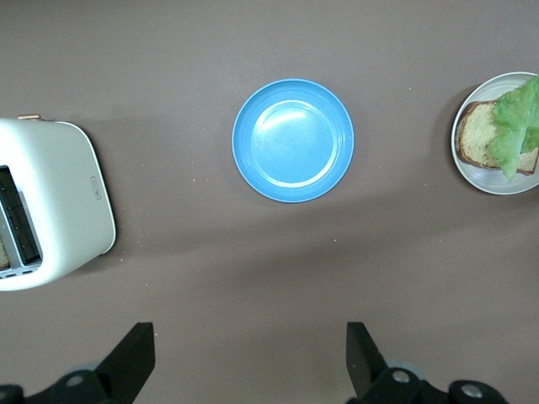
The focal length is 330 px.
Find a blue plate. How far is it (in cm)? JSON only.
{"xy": [292, 134], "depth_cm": 54.5}
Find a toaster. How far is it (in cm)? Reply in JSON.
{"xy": [56, 218], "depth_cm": 42.2}
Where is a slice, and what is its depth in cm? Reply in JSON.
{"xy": [476, 130], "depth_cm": 53.6}
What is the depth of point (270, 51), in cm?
53.0
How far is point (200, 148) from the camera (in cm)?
55.6
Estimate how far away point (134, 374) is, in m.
0.128
